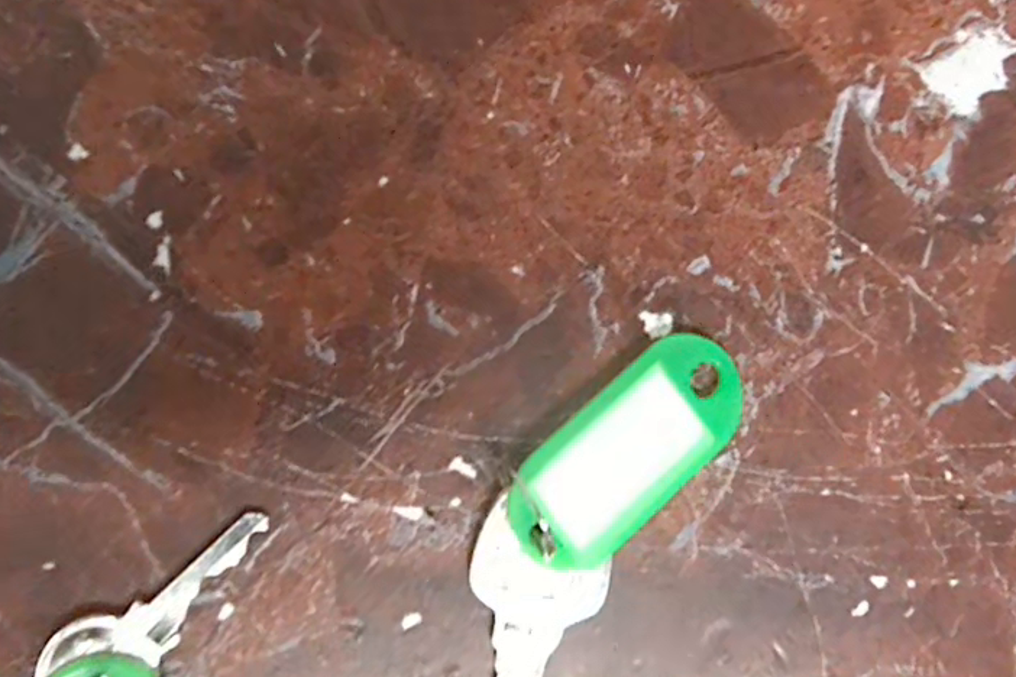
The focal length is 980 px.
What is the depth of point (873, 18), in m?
0.19
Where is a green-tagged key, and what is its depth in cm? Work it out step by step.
Location: (657, 424)
Endpoints: (491, 510), (608, 582)
Span in the image = √((608 − 491)² + (582 − 510)²) = 137 px
True span ≈ 2.5 cm
Distance = focal length × true span ÷ span in the image = 980 × 2.5 ÷ 137 = 17.9 cm
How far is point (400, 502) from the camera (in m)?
0.17
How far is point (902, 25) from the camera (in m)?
0.19
